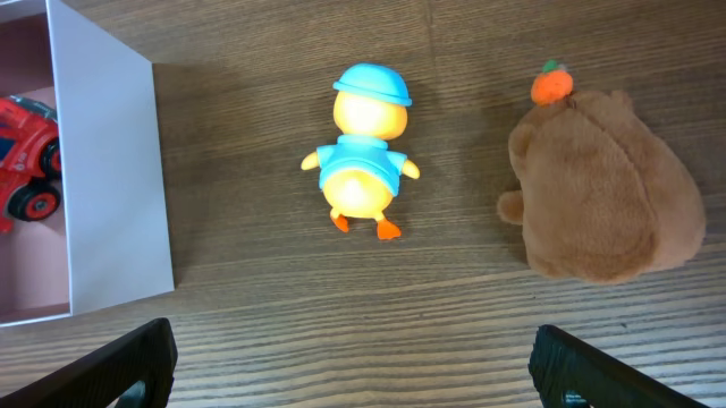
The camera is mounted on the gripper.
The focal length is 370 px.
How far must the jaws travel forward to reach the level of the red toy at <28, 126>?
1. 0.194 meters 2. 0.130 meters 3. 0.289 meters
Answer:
1
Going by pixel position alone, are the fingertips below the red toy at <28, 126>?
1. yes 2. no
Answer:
1
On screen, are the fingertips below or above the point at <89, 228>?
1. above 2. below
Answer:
2
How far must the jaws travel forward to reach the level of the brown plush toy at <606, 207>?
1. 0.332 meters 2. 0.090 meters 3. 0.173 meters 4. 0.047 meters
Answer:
2
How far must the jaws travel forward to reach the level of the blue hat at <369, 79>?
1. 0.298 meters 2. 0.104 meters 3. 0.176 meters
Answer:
3
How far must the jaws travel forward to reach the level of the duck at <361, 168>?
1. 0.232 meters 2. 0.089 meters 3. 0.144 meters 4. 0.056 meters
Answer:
3
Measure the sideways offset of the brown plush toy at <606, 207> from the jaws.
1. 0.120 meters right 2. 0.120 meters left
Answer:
1
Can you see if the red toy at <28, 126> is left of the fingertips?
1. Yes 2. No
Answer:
1
